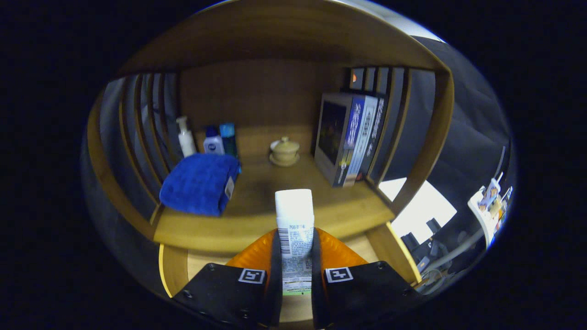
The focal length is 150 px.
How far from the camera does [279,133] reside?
0.552 meters

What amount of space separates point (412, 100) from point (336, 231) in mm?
1468

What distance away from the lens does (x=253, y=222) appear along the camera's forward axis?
0.338 metres

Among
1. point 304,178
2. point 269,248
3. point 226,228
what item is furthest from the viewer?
point 304,178

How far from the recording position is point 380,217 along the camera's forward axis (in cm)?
35.1

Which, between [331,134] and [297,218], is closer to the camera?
[297,218]

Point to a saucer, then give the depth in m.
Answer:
(284, 163), 0.543 m

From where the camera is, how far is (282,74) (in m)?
0.411

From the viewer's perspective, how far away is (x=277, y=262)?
0.077m

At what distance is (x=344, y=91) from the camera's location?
465 mm

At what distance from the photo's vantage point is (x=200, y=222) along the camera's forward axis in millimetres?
307

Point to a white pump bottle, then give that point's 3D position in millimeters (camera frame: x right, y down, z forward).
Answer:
(185, 137), at (-362, -124, 378)

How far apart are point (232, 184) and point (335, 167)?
308 millimetres

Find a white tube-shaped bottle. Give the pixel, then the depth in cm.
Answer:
[294,217], 11.2 cm

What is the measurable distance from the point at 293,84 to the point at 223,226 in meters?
0.544

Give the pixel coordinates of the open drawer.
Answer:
[202, 263]

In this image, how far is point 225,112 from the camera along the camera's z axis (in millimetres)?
446

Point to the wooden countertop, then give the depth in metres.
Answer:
(257, 220), 0.345 metres

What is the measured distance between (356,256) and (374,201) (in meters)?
0.385

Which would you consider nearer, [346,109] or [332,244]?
[332,244]

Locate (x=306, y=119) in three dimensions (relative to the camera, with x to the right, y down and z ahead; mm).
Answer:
(34, -223, 541)

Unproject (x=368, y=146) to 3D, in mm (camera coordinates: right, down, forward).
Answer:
(205, -80, 394)

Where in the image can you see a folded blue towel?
(199,183)
